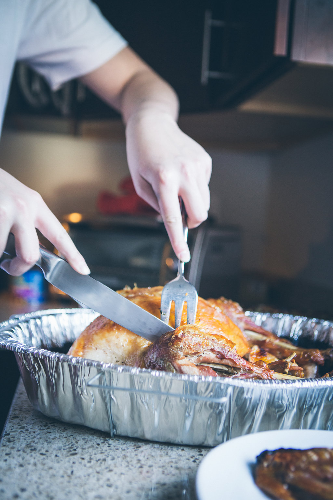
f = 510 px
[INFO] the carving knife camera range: 60.7 centimetres.
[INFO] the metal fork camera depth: 64.8 centimetres.
